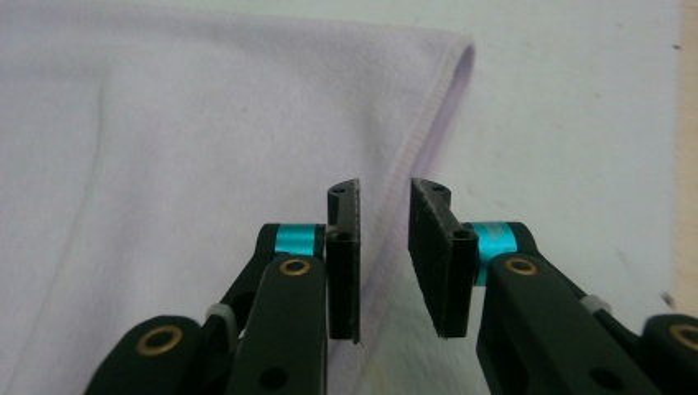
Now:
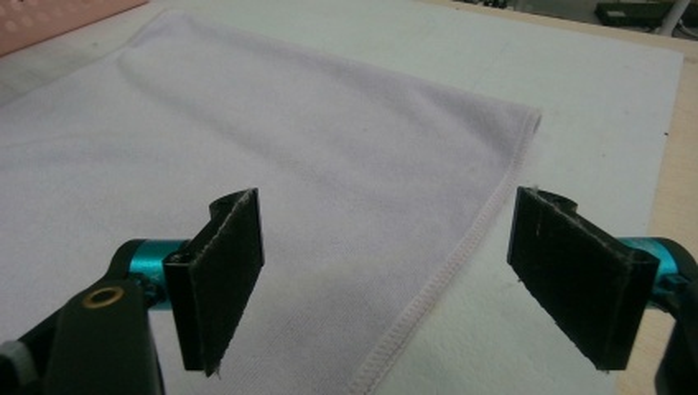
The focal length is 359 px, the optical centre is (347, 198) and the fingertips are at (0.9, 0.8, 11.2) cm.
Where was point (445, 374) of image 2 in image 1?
out of view
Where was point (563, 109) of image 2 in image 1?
[536, 36]
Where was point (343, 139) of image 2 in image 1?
[215, 129]
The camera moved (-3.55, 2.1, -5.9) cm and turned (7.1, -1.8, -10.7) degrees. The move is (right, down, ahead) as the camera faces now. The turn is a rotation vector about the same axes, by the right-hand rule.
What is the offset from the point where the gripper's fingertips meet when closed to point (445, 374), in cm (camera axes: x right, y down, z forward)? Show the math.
In image 1: out of view, so can't triangulate
Estimated depth ≈ 13.8 cm
Right of the camera = (x - centre x) * depth / focal length = (445 - 347) * 13.8 / 359 = 3.8 cm
Down from the camera = (y - centre y) * depth / focal length = (374 - 198) * 13.8 / 359 = 6.8 cm
From the fingertips = (right, down, depth) - fingertips = (3.8, 6.8, 13.8) - (0.9, 0.8, 11.2) = (2.9, 6.0, 2.6) cm
Between the fingers? no
